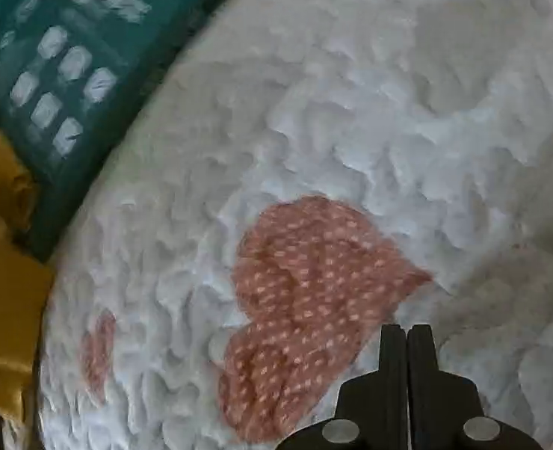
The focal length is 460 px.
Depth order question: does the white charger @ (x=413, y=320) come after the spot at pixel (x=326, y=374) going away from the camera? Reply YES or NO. Can't see any white charger
Give a pixel on the heart-patterned quilt, and its distance along the optical axis in cm. (x=403, y=91), 17.2 centimeters
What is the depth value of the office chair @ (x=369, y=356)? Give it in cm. No office chair in this image
